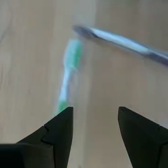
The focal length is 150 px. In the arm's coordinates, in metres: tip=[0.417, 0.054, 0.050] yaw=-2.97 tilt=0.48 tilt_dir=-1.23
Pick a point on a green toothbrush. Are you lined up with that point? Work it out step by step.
Green toothbrush: pixel (69, 70)
Where the gripper would land: (95, 109)
Gap right in the picture ~ -0.026 m
Gap up in the picture ~ 0.041 m
Picture right, in the arm's axes = (cos(yaw), sin(yaw)) = (cos(-2.97), sin(-2.97)) = (-0.985, -0.171)
Picture up, in the arm's axes = (-sin(yaw), cos(yaw)) = (0.171, -0.985)
Move = gap right * picture right + gap up * picture up = -0.026 * (-0.985, -0.171) + 0.041 * (0.171, -0.985) = (0.033, -0.036) m
Goal = tip + move = (0.417, 0.054) + (0.033, -0.036) = (0.450, 0.018) m
Length of the move = sqrt(0.033**2 + (-0.036)**2) = 0.049 m
Lined up (within 0.02 m)? 0.049 >= 0.02, so no
